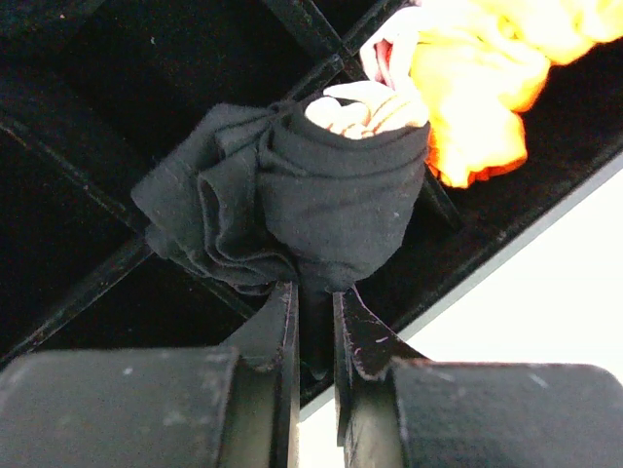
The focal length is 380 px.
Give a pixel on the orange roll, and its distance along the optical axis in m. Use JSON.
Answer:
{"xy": [487, 88], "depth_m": 0.120}

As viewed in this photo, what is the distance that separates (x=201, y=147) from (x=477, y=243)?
0.094 m

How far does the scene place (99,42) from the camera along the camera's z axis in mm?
152

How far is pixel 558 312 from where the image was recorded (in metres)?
0.231

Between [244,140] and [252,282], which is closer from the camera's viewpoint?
[244,140]

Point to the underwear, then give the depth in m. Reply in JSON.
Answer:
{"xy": [336, 195], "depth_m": 0.108}

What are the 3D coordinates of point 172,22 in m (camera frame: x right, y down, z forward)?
(-0.058, -0.085, 0.152)

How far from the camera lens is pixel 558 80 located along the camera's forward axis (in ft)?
0.500

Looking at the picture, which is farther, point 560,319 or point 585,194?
point 560,319

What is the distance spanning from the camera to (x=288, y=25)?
0.145 m

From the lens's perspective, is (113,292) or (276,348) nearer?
(276,348)

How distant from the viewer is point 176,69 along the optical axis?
0.159 metres

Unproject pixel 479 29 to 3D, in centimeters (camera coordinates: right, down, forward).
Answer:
(5.1, -6.4, 11.7)

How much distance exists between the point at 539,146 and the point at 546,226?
0.034 meters

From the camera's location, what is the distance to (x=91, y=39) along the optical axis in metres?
0.151

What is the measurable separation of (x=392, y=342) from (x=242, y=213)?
0.056m

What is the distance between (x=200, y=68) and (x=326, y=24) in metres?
0.071

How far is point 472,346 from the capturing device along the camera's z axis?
0.768ft

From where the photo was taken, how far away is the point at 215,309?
20.3 cm
